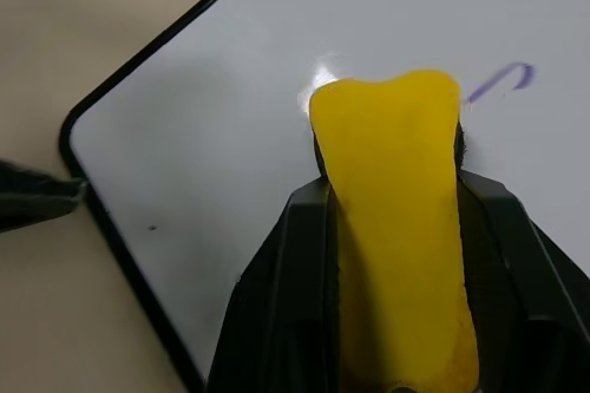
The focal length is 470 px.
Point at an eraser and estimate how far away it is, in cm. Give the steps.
Pixel: (397, 210)
Edges: (383, 82), (404, 389)
Size in the image = sqrt((404 - 383)**2 + (389 - 82)**2) = 308 px
Real size ~ 6.2 cm
Distance = focal length * real size / size in the image = 470 * 6.2 / 308 = 9.5 cm
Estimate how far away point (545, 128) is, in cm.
11.6
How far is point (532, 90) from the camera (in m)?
0.120
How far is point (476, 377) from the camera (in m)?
0.082
